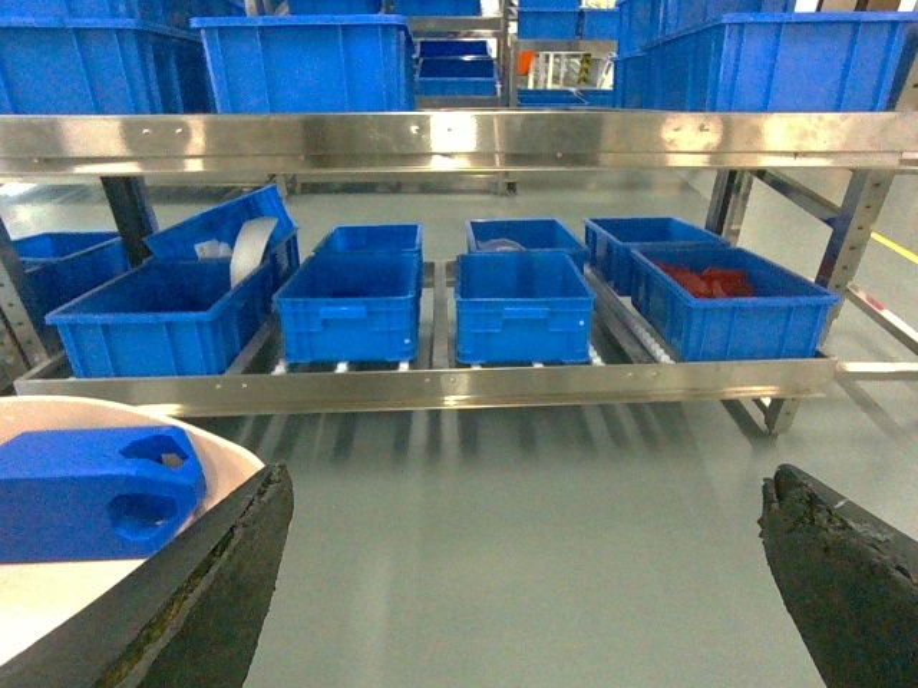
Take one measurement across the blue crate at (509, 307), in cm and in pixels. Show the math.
Actual span ≈ 30.4 cm
Edges: (456, 307), (591, 307)
Span in the image = 591 - 456 = 135 px
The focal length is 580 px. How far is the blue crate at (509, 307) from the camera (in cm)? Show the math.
Depth = focal length * actual span / span in the image = 580 * 30.4 / 135 = 130.6 cm
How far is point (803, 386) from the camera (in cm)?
135.5
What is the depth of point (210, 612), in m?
0.074
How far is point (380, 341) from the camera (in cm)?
135.6
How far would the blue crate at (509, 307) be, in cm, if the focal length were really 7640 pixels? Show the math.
Depth = focal length * actual span / span in the image = 7640 * 30.4 / 135 = 1720.4 cm
